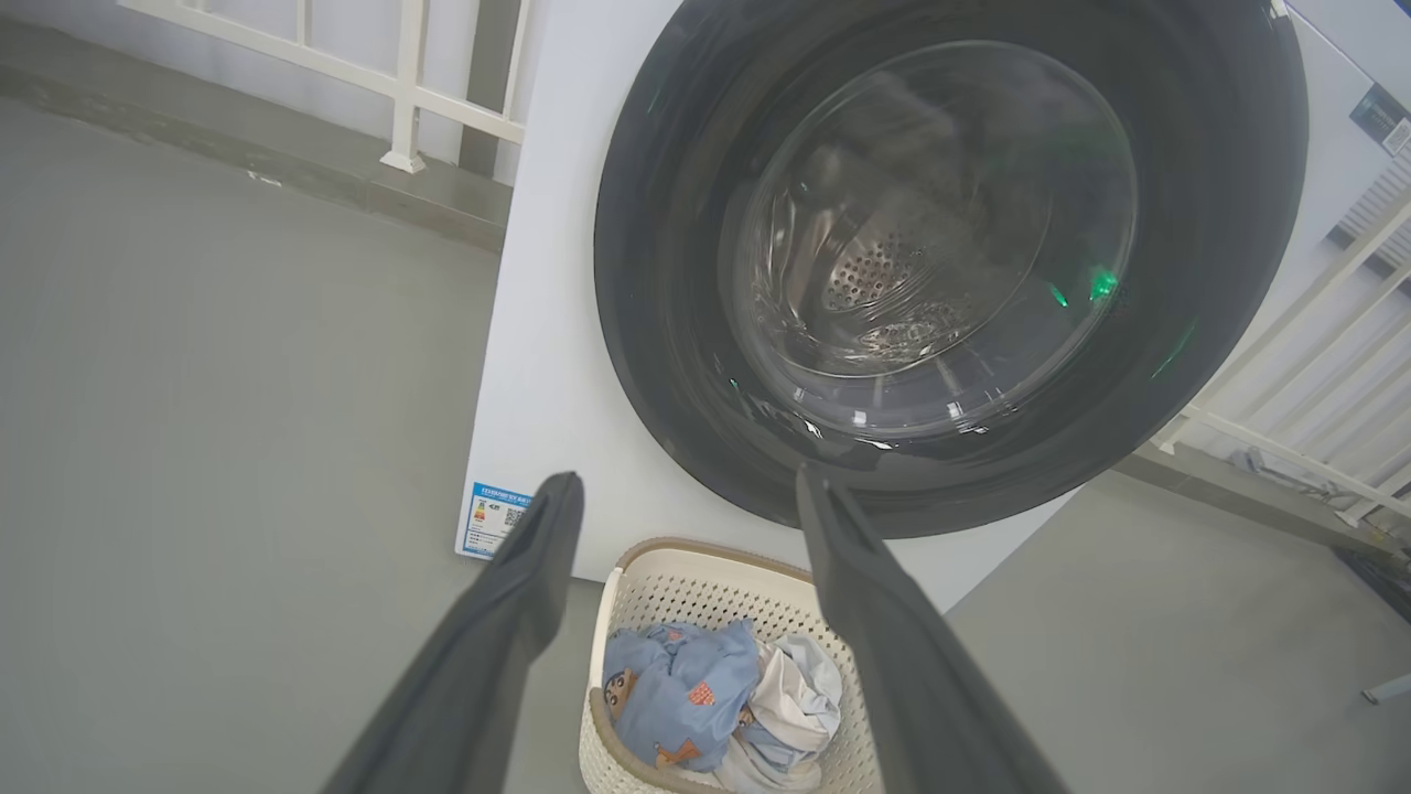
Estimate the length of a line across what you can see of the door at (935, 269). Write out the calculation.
Actual span ≈ 46.2 cm
Endpoints: (594, 269), (1275, 269)
Span in pixels = 1275 - 594 = 681 px
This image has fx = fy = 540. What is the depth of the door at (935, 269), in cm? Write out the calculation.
Depth = focal length × actual span / span in pixels = 540 × 46.2 / 681 = 36.6 cm
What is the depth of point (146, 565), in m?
0.456
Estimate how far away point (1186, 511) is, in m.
1.377
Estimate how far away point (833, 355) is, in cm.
48.7
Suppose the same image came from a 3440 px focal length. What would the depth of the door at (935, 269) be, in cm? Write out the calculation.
Depth = focal length × actual span / span in pixels = 3440 × 46.2 / 681 = 233.4 cm
